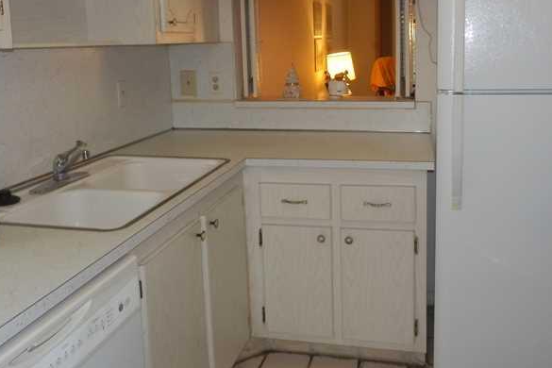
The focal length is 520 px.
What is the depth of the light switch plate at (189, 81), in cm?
273.2
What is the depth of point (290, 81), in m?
2.689
